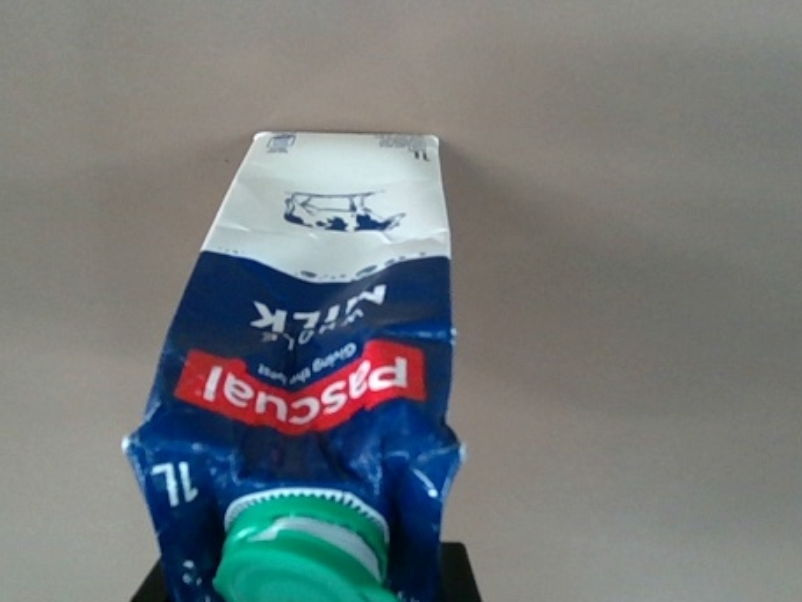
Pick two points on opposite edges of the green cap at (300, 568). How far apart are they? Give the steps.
True size: about 2.8 cm
Edges: (220, 566), (385, 571)
Size in pixels = sqrt((385 - 220)^2 + (571 - 566)^2) = 165 px
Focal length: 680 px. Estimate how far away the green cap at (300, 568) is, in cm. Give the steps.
Depth = focal length * true size / size in pixels = 680 * 2.8 / 165 = 11.5 cm
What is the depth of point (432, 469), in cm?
11.7
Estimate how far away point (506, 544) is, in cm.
39.2
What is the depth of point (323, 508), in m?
0.115
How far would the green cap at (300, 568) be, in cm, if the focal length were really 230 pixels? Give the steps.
Depth = focal length * true size / size in pixels = 230 * 2.8 / 165 = 3.9 cm
